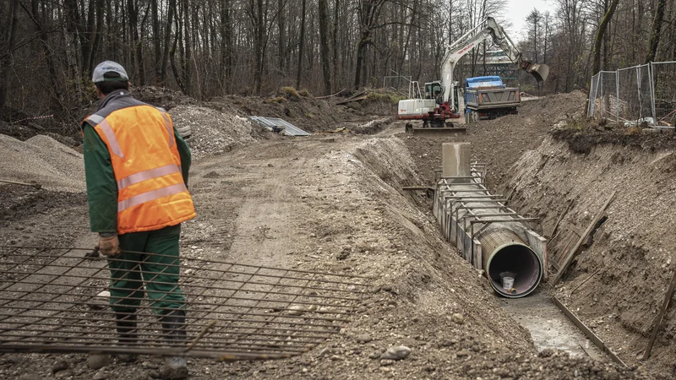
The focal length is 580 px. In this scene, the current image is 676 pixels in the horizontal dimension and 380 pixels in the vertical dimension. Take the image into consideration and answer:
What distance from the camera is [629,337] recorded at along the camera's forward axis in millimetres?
7387

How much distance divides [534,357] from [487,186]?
47.2 feet

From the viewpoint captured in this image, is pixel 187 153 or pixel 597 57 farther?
pixel 597 57

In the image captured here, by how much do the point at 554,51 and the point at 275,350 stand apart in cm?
6522

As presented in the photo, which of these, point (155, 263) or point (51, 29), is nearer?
point (155, 263)

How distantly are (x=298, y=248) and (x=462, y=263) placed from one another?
13.0 ft

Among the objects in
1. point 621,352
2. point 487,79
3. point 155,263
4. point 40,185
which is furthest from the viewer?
point 487,79

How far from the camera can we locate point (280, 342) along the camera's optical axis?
4074 mm

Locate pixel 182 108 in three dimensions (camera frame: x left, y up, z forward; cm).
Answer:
(478, 251, 1789)

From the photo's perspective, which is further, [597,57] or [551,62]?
[551,62]

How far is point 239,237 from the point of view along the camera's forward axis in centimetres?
705

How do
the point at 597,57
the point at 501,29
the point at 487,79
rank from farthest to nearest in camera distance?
the point at 487,79
the point at 501,29
the point at 597,57

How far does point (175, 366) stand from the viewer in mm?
3553

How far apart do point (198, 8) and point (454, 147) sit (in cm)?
1574

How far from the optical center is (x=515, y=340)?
6375 mm

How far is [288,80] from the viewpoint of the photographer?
39781 millimetres

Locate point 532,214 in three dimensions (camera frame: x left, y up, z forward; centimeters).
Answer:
(-450, -56, 1343)

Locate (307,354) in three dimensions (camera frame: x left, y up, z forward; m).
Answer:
(0.21, -1.11, 3.93)

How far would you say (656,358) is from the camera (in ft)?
21.5

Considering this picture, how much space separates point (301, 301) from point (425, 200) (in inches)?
484

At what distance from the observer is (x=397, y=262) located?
602 centimetres

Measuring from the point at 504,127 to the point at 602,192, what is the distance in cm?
1254

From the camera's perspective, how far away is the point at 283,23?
43469mm
